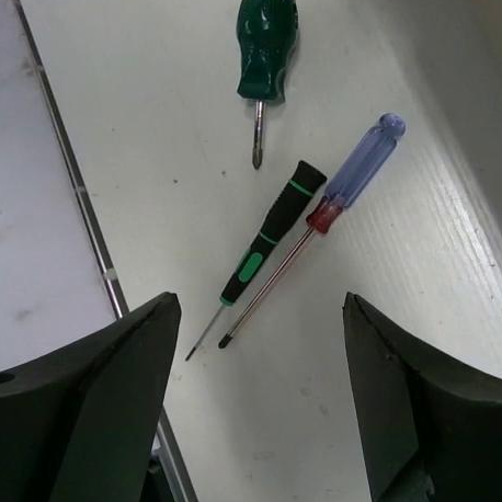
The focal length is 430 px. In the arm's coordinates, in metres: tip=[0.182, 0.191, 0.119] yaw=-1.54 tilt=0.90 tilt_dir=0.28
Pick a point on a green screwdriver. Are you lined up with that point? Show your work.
Green screwdriver: pixel (267, 19)
Spot straight below the gripper: (321, 281)
Gap right in the picture ≈ -0.024 m
Gap up in the picture ≈ 0.141 m
Picture right, in the arm's axes = (cos(yaw), sin(yaw)) = (cos(-1.54), sin(-1.54)) = (0.031, -1.000)
Picture up, in the arm's axes = (-sin(yaw), cos(yaw)) = (1.000, 0.031)
Move = gap right * picture right + gap up * picture up = -0.024 * (0.031, -1.000) + 0.141 * (1.000, 0.031) = (0.140, 0.028) m
New position = tip + move = (0.182, 0.191) + (0.140, 0.028) = (0.322, 0.219) m
Distance to move = sqrt(0.140^2 + 0.028^2) = 0.143 m
Lined up (within 0.02 m)? 0.143 >= 0.02, so no
